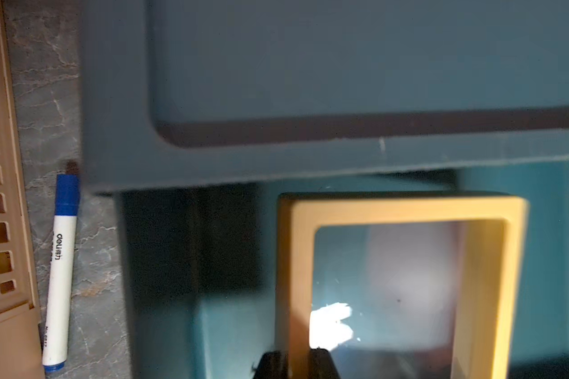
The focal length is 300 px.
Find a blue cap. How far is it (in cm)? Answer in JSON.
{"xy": [67, 196], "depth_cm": 24.3}
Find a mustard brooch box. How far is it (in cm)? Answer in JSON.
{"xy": [493, 300], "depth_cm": 11.4}
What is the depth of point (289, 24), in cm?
5.8
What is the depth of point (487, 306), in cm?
11.7
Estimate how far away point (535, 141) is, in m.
0.061
